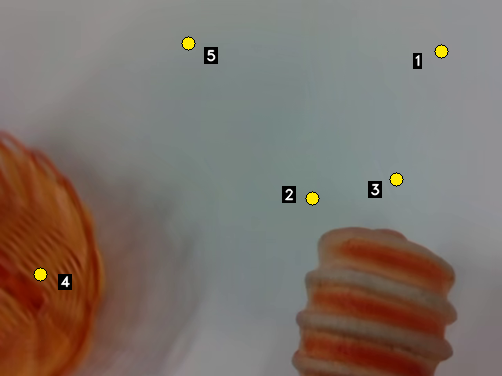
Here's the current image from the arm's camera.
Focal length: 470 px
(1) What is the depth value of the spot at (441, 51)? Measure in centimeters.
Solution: 29.5
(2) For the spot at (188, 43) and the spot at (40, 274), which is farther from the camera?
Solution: spot at (188, 43)
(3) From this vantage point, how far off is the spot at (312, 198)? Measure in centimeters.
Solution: 27.4
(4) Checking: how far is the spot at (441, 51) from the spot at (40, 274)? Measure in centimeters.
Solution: 27.7
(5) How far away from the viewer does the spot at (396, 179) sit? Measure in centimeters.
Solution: 26.7
